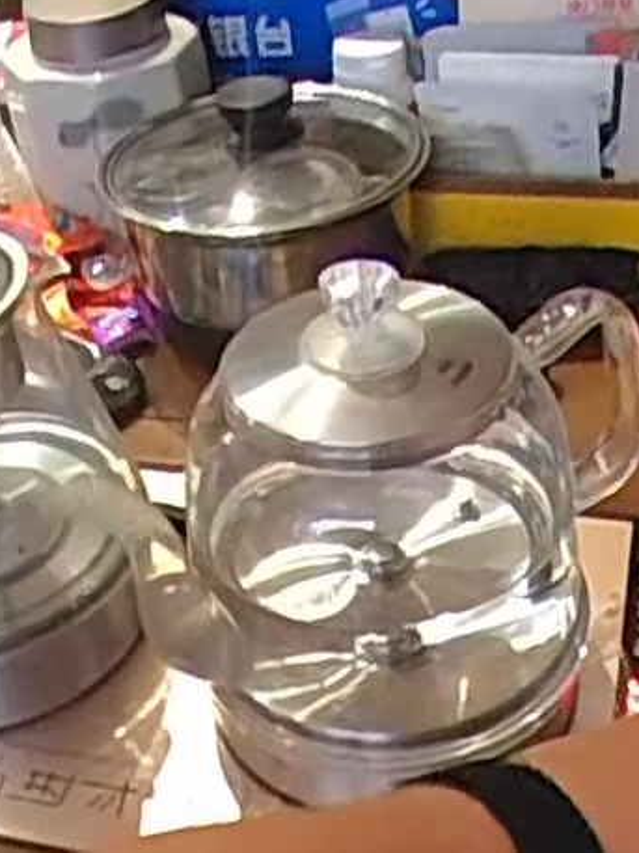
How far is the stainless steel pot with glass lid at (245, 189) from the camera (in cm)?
65.5
